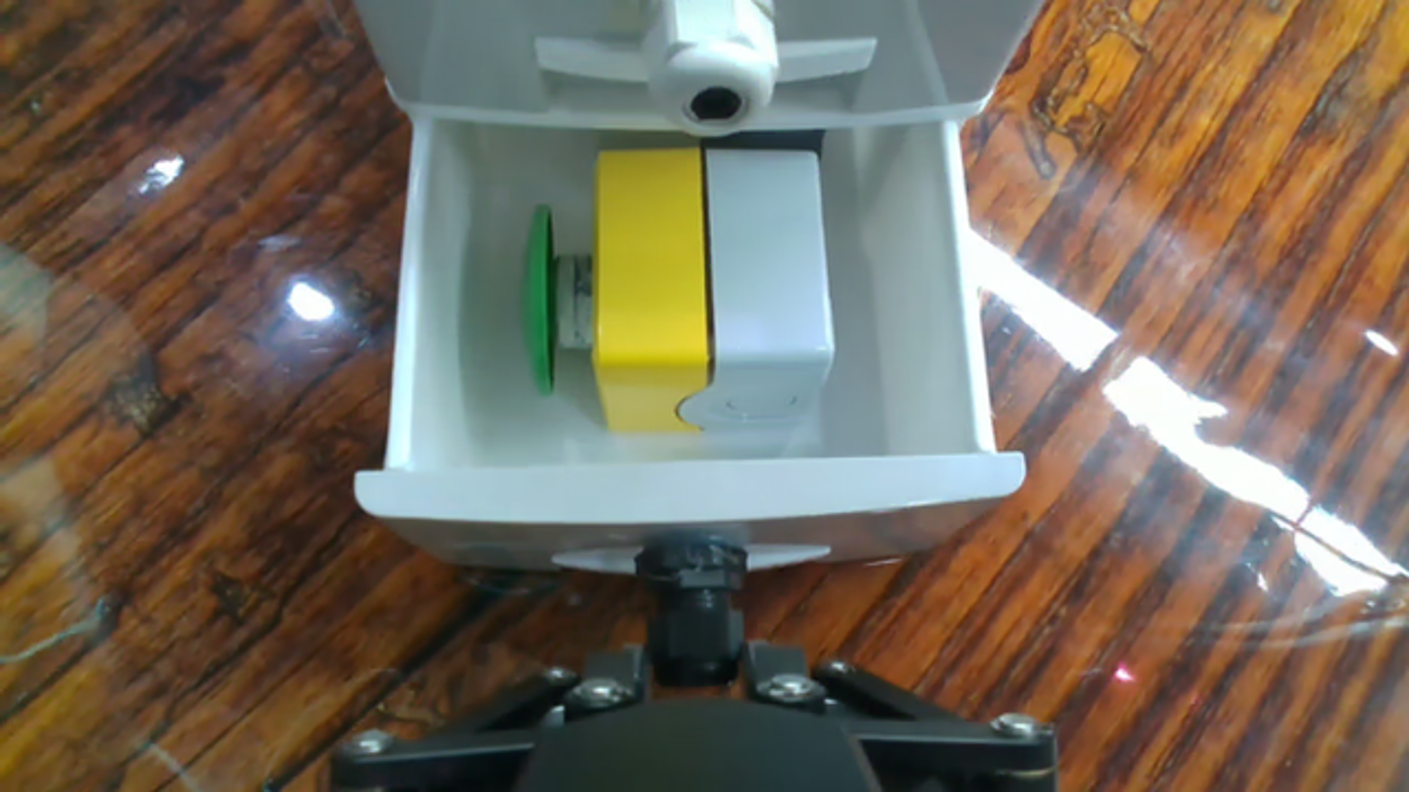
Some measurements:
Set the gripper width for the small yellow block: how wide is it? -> I'd put it at 3.0 centimeters.
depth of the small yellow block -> I'd estimate 26.8 centimeters.
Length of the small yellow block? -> Approximately 8.3 centimeters.
